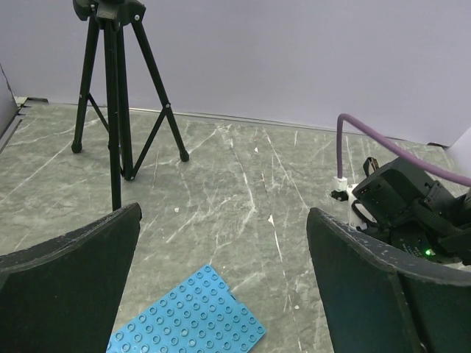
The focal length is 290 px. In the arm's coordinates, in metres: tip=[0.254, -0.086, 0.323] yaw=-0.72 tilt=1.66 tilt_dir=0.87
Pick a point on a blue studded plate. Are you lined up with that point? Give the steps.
Blue studded plate: at (199, 318)
Spot straight below the gripper: below the picture
Gap right in the picture ≈ 0.023 m
Gap up in the picture ≈ 0.045 m
Picture right, in the arm's axes = (cos(yaw), sin(yaw)) = (cos(-0.72), sin(-0.72)) = (0.752, -0.659)
Picture up, in the arm's axes = (-sin(yaw), cos(yaw)) = (0.659, 0.752)
Move = gap right · picture right + gap up · picture up = 0.023 · (0.752, -0.659) + 0.045 · (0.659, 0.752) = (0.047, 0.019) m
New position = tip + move = (0.254, -0.086) + (0.047, 0.019) = (0.301, -0.067) m
Length of the move = √(0.047² + 0.019²) = 0.051 m
Lined up (within 0.02 m)? 0.051 ≥ 0.02, so no
